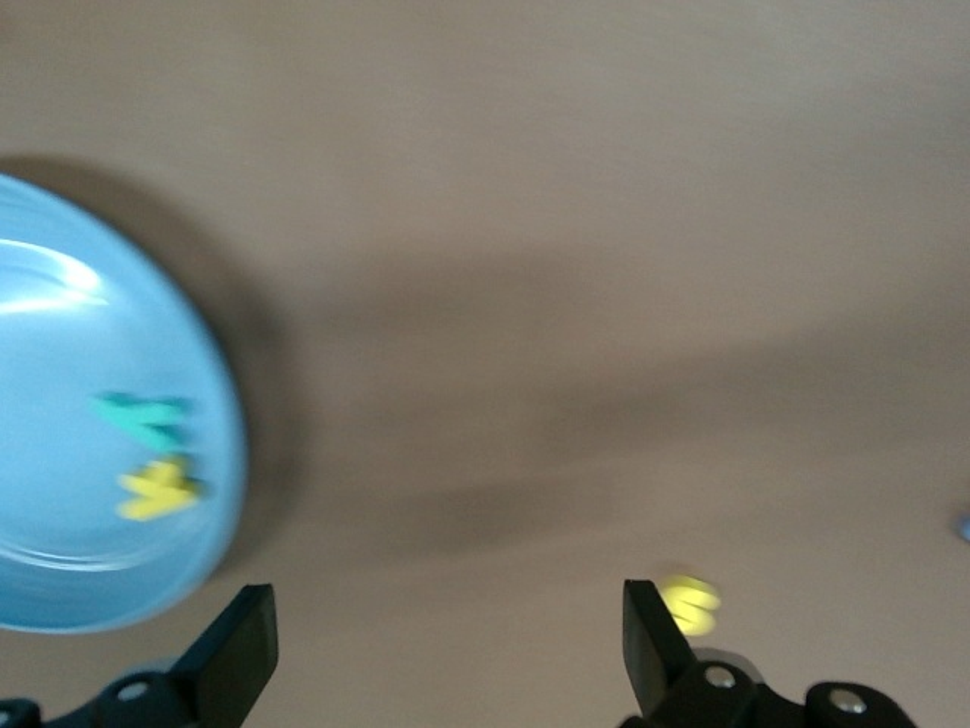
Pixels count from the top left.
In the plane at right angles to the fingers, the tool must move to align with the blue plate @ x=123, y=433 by 14.6 cm left and 2.8 cm up.
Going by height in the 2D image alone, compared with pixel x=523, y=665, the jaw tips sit higher.
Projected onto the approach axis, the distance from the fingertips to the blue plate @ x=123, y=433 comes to 8.6 cm.
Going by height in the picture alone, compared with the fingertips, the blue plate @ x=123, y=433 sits higher.
